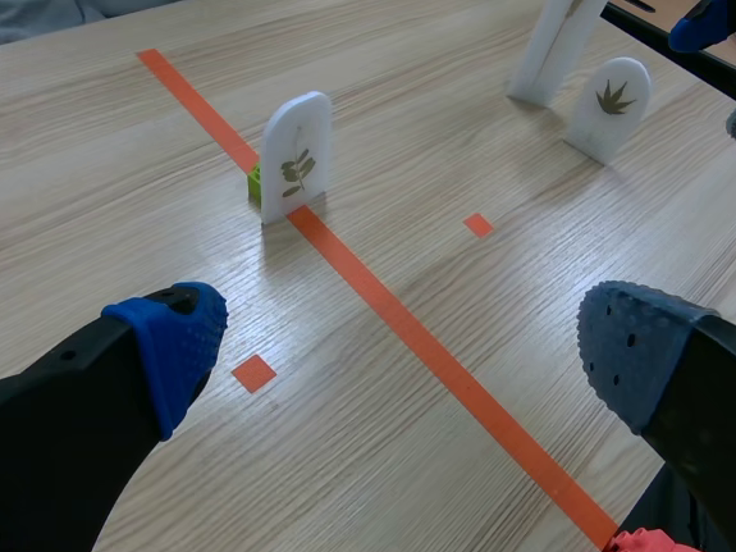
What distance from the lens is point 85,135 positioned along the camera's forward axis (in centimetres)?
39.3

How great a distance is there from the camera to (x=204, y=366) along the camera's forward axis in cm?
10.7

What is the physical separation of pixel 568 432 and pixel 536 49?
1.160ft

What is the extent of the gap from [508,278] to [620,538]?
0.597 feet

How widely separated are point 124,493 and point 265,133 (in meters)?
0.22

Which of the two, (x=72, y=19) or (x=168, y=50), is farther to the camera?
(x=72, y=19)

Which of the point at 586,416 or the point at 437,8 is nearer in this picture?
the point at 586,416

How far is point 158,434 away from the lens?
0.319 ft

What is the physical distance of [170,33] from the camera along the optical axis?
18.96 inches

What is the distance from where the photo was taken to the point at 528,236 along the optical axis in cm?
40.9

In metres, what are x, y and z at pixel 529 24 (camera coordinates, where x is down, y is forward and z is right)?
(-0.297, 0.598, 0.191)

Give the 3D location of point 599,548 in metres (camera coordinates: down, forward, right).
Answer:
(0.155, 0.282, 0.132)

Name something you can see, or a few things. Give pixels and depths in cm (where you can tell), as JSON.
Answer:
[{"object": "small green block", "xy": [257, 185]}, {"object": "short card", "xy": [611, 106], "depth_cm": 44.8}]

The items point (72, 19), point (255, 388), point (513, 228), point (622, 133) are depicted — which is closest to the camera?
point (255, 388)

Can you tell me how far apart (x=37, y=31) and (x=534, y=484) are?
62.0 cm

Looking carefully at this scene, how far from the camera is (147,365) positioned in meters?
0.09

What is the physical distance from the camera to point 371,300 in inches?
13.80

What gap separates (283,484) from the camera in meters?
0.27
